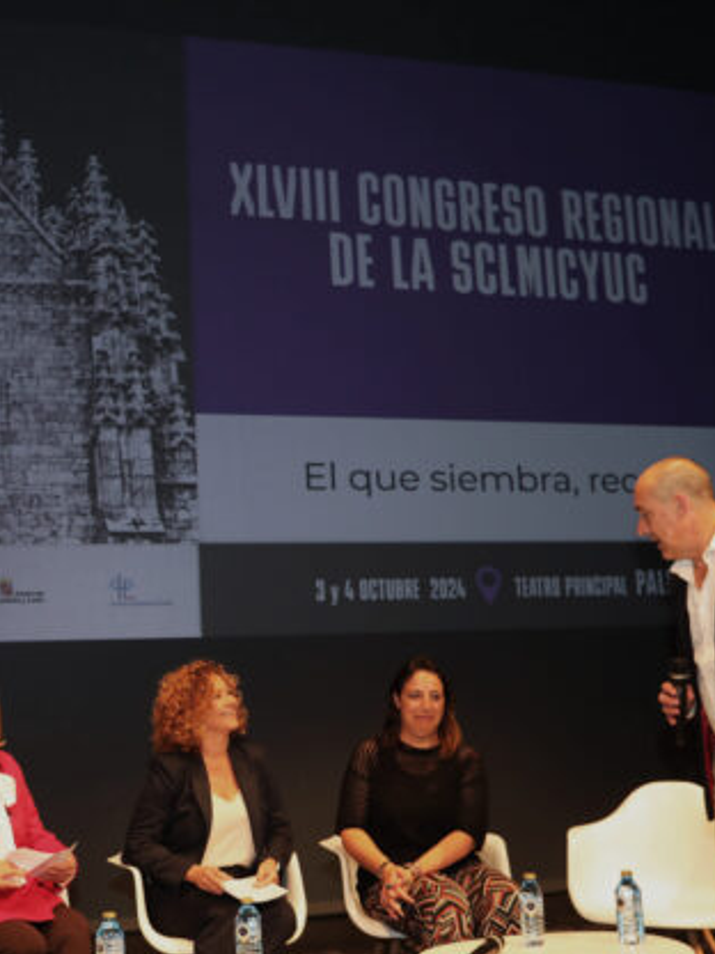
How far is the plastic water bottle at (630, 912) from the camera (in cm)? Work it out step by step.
Edges: (625, 869), (632, 946)
Actual size ≈ 18.1 cm
Size in pixels = √((632 − 625)² + (946 − 869)²) = 77 px
Focal length ≈ 1310 px
Depth = focal length × actual size ÷ size in pixels = 1310 × 18.1 ÷ 77 = 307.9 cm
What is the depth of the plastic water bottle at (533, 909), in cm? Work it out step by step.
Edges: (530, 872), (535, 946)
Actual size ≈ 17.3 cm
Size in pixels = √((535 − 530)² + (946 − 872)²) = 74 px
Depth = focal length × actual size ÷ size in pixels = 1310 × 17.3 ÷ 74 = 306.3 cm
